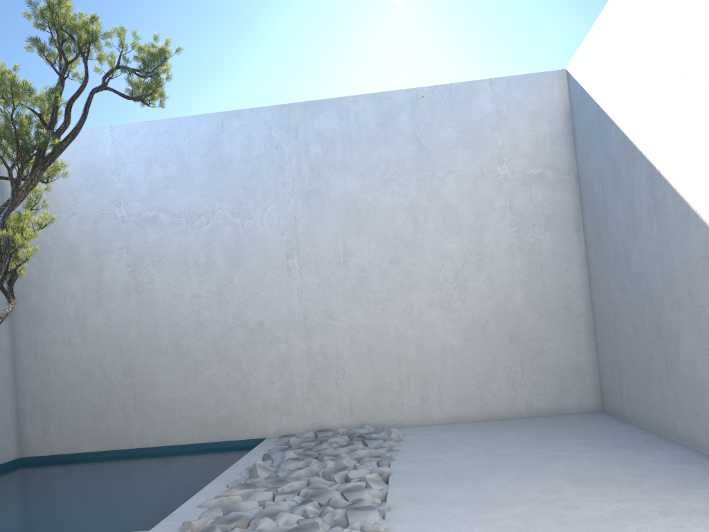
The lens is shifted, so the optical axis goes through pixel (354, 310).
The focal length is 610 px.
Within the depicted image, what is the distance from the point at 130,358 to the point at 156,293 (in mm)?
592

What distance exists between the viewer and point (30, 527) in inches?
124

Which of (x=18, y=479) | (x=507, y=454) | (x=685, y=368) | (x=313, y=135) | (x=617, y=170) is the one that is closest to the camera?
(x=685, y=368)

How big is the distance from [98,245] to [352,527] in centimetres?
378

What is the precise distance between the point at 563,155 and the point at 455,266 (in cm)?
124

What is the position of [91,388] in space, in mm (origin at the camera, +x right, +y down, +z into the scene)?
(-2226, 665, 5188)

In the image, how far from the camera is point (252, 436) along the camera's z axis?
5060 mm

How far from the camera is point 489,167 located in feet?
16.3

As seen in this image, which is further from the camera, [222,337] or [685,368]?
[222,337]

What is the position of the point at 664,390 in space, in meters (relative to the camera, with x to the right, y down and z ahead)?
(1.84, 0.47, 3.63)

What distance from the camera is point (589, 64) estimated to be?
172 inches

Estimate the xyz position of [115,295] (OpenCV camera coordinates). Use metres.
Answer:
(-2.03, -0.13, 5.19)

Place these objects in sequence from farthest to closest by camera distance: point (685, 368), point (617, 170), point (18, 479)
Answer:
point (18, 479) > point (617, 170) > point (685, 368)

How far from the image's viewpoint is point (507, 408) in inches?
193

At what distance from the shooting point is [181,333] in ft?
16.9

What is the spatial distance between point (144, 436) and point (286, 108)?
2991mm

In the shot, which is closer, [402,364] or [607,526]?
[607,526]

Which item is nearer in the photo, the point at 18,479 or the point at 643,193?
the point at 643,193

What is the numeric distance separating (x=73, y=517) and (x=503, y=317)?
10.9ft

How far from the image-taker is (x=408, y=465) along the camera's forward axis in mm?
3537

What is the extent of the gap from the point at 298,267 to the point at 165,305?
1172 mm

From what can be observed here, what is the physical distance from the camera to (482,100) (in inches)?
196

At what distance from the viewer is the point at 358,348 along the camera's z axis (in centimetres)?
501
